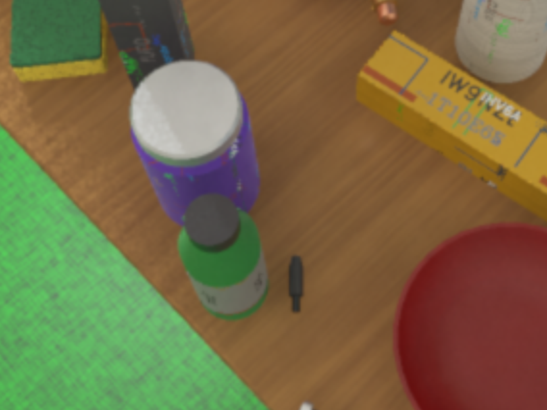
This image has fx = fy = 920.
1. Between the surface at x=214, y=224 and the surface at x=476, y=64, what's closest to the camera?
surface at x=214, y=224
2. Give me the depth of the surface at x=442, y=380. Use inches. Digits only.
22.6
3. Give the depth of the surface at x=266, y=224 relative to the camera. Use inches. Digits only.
24.8
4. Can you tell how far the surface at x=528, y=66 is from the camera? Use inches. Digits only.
25.1
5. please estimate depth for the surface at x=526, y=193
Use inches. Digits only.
23.7
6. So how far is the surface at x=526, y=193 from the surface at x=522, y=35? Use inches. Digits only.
4.1
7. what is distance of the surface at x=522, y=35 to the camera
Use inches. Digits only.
23.4
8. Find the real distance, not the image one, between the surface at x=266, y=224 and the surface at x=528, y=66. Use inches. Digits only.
8.5
